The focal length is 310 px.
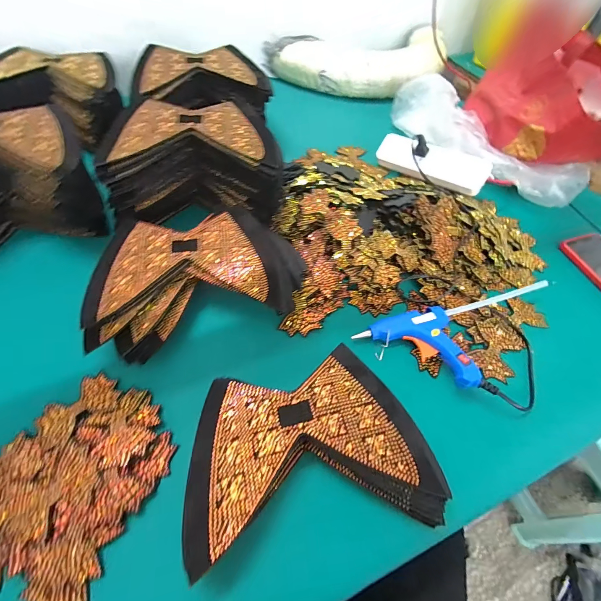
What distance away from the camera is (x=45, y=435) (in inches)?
12.31

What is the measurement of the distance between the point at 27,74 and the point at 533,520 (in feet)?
4.814

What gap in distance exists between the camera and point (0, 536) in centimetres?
26.8

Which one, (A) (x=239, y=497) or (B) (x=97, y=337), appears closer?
(A) (x=239, y=497)

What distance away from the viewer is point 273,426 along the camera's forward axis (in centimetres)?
29.0

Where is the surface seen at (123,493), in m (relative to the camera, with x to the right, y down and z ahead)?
(-0.164, 0.178, 0.286)

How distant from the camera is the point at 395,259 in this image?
18.05 inches

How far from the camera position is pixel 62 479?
0.285 meters

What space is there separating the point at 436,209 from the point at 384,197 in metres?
0.083

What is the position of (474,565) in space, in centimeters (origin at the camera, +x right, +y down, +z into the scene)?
(48.3, 73.3, 85.8)

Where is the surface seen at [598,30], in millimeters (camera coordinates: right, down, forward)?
(466, -422, 485)

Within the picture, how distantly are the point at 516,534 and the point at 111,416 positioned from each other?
114.0cm

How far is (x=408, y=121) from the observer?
636 millimetres

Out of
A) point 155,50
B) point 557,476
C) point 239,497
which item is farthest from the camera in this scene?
point 557,476

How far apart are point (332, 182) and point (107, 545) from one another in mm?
505

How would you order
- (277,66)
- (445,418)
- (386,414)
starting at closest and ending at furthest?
(386,414) → (445,418) → (277,66)

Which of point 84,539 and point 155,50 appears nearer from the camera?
point 84,539

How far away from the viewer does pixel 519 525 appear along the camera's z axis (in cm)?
87.9

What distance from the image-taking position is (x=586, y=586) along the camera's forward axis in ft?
2.547

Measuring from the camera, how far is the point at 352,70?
2.231ft

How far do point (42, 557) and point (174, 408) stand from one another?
0.149 m

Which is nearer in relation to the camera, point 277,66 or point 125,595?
point 125,595

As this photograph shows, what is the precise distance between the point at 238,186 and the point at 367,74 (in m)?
0.463
